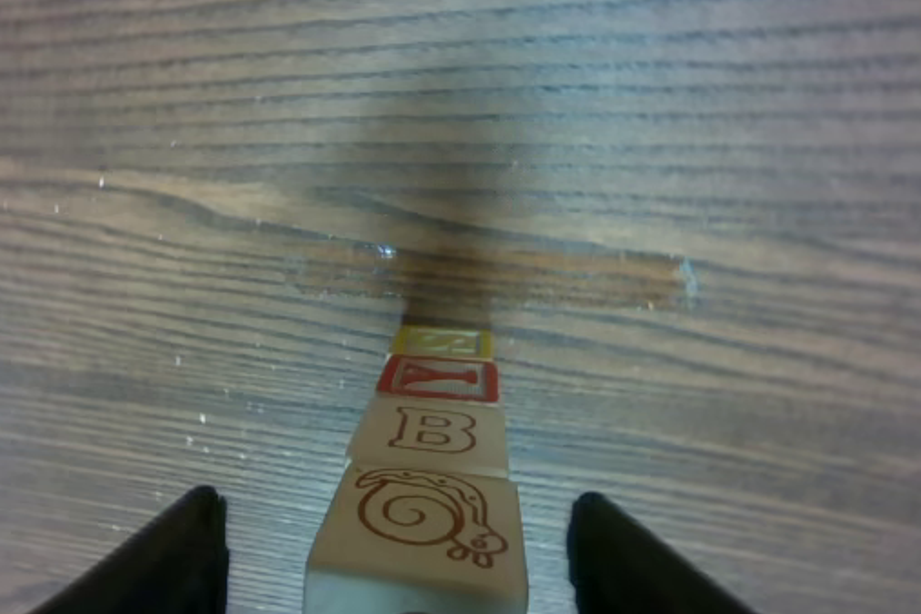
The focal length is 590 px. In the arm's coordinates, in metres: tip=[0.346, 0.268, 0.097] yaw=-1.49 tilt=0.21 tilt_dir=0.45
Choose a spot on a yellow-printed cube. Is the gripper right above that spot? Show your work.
Yellow-printed cube: pixel (436, 342)
Spot straight below the gripper: (411, 520)
Offset right in the picture ≈ 0.000 m
Offset up in the picture ≈ 0.002 m
Picture right, in the arm's axes = (cos(yaw), sin(yaw)) = (cos(-1.49), sin(-1.49)) = (0.081, -0.997)
Picture up, in the arm's axes = (-sin(yaw), cos(yaw)) = (0.997, 0.081)
Move = offset right · picture right + offset up · picture up = 0.000 · (0.081, -0.997) + 0.002 · (0.997, 0.081) = (0.002, 0.000) m
New position = tip + move = (0.346, 0.268) + (0.002, 0.000) = (0.348, 0.268) m
Length of the move = √(0.002² + 0.000²) = 0.002 m
Lined up (within 0.02 m)? 0.002 < 0.02, so yes
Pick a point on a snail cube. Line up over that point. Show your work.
Snail cube: pixel (415, 569)
Spot straight below the gripper: (411, 520)
Offset right in the picture ≈ 0.002 m
Offset up in the picture ≈ 0.003 m
Picture right, in the arm's axes = (cos(yaw), sin(yaw)) = (cos(-1.49), sin(-1.49)) = (0.081, -0.997)
Picture up, in the arm's axes = (-sin(yaw), cos(yaw)) = (0.997, 0.081)
Move = offset right · picture right + offset up · picture up = 0.002 · (0.081, -0.997) + 0.003 · (0.997, 0.081) = (0.003, -0.002) m
New position = tip + move = (0.346, 0.268) + (0.003, -0.002) = (0.349, 0.266) m
Length of the move = √(0.003² + (-0.002)²) = 0.004 m
Lined up already (within 0.02 m)? 0.004 < 0.02, so yes
